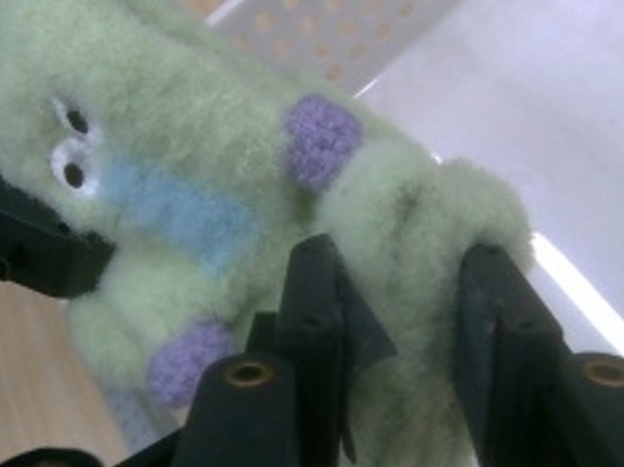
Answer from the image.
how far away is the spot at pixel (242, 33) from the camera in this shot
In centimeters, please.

Approximately 24.2 centimeters

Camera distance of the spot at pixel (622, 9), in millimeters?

Approximately 255 millimeters

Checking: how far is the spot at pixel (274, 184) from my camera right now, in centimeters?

Approximately 9.0 centimeters

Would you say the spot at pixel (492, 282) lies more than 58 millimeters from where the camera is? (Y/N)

Y

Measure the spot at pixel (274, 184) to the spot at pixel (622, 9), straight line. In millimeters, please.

Approximately 241 millimeters

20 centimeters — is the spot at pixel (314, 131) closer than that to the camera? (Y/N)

Y

